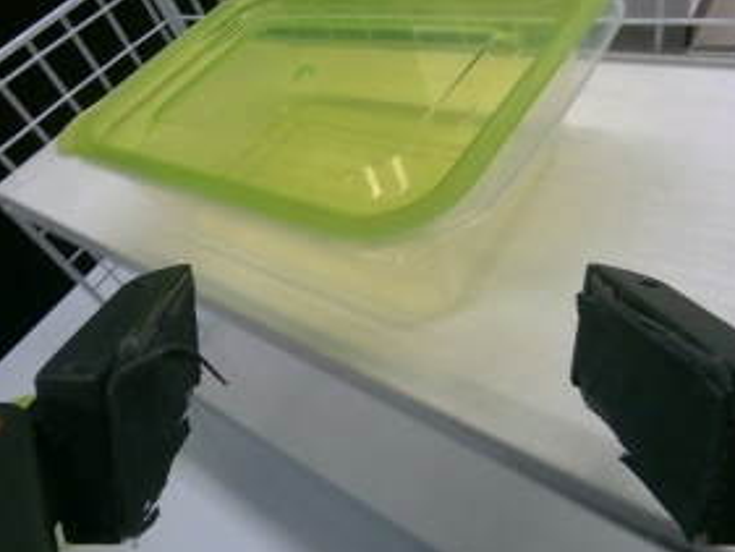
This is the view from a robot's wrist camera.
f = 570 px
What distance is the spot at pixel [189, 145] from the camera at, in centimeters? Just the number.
20

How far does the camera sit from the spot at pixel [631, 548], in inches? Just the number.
11

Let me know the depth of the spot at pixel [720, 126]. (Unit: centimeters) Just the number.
17

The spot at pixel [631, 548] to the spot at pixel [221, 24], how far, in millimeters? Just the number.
292

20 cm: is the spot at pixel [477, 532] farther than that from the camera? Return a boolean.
True

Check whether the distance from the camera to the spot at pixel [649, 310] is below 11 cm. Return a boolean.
True

